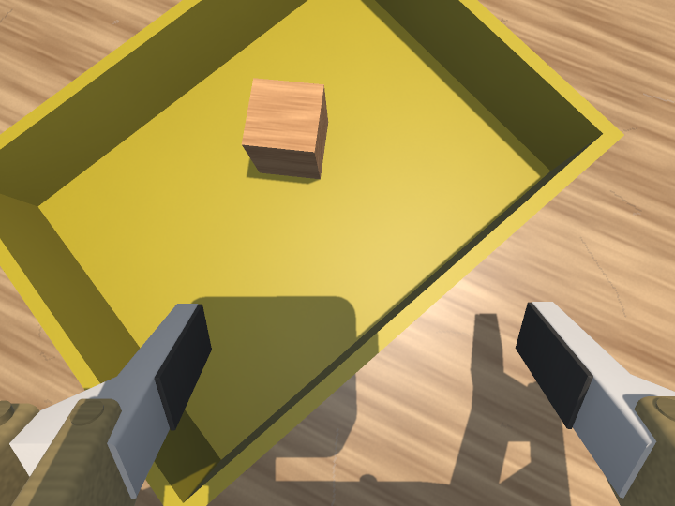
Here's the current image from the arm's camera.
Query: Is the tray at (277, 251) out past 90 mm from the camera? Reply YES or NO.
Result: YES.
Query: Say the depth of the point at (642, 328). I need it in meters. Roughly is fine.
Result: Roughly 0.11 m.
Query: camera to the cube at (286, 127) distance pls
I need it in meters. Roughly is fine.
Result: Roughly 0.10 m.
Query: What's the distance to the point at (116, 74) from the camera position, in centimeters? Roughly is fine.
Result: Roughly 11 cm.
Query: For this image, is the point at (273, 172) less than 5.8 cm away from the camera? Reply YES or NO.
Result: NO.
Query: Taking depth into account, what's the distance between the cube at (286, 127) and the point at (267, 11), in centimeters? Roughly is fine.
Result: Roughly 5 cm.
